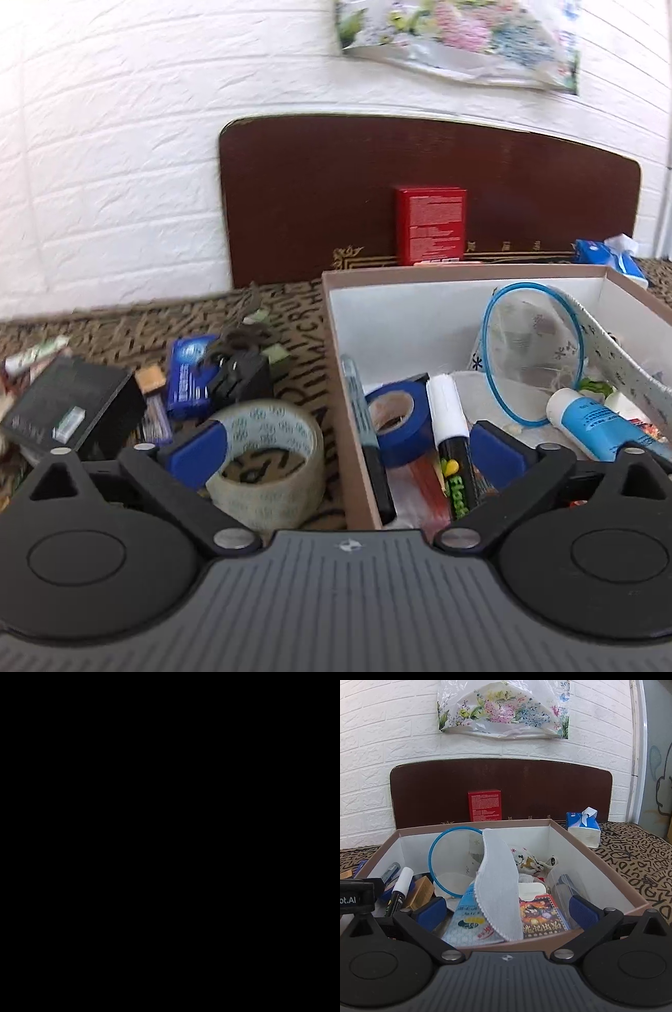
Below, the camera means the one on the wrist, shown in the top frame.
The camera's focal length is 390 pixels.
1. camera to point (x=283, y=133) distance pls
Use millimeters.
It's 437 millimeters away.
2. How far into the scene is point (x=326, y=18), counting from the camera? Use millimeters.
377 millimeters from the camera.
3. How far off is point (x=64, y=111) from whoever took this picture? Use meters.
0.35 meters from the camera.
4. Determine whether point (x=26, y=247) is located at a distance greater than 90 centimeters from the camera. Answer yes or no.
No.
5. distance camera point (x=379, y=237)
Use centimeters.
Close to 53 centimeters.
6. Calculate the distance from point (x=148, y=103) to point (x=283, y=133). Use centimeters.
About 18 centimeters, straight-line.
